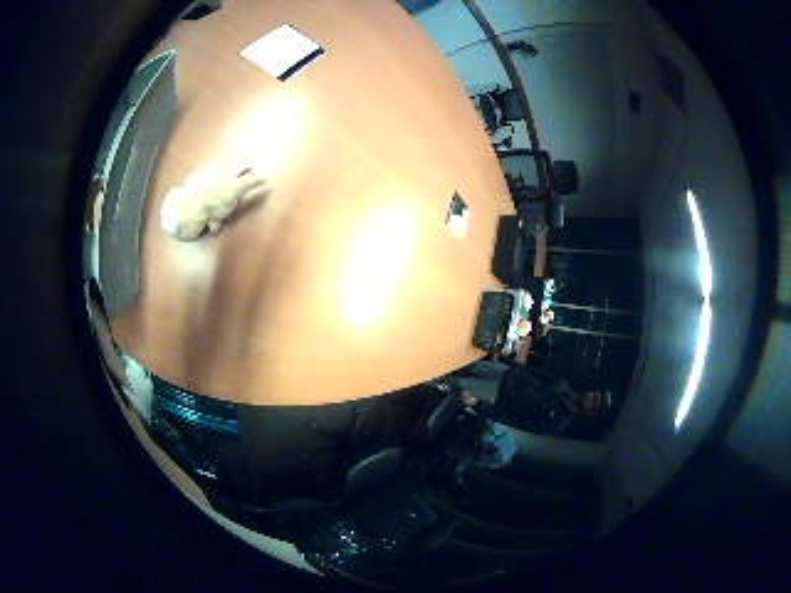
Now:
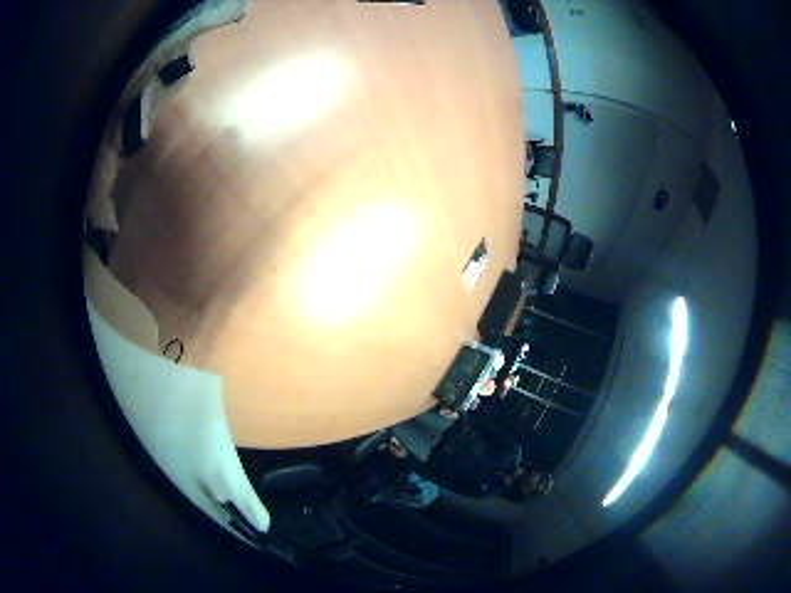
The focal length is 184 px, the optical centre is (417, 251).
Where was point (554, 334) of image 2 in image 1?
[587, 266]
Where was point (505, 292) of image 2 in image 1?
[508, 236]
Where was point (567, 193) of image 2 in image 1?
[544, 127]
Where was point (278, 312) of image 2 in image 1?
[315, 275]
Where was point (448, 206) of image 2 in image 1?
[407, 180]
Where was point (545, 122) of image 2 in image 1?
[494, 69]
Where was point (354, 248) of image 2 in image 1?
[348, 226]
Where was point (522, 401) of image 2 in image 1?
[573, 338]
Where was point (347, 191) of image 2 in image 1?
[331, 196]
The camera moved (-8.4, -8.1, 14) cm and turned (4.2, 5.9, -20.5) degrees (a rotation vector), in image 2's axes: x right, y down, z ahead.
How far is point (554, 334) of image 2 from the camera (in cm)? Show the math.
In image 1: (587, 266)
Lens distortion: too large to triangulate
Estimated depth ~ 381.0 cm
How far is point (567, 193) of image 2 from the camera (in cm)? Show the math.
In image 1: (544, 127)
Lens distortion: too large to triangulate
Estimated depth ~ 221.9 cm
